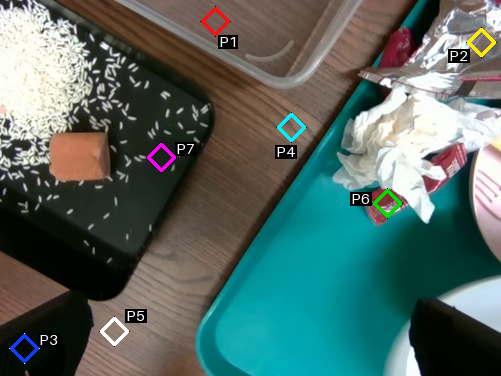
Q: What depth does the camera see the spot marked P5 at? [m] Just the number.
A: 0.317
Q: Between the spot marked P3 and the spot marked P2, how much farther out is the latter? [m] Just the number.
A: 0.153
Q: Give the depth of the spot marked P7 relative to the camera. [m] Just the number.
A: 0.281
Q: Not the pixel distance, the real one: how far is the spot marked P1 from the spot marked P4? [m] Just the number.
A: 0.101
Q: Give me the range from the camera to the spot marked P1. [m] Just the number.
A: 0.261
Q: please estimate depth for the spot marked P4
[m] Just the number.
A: 0.274
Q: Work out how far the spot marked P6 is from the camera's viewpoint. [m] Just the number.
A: 0.259
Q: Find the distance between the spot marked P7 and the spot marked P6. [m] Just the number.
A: 0.183
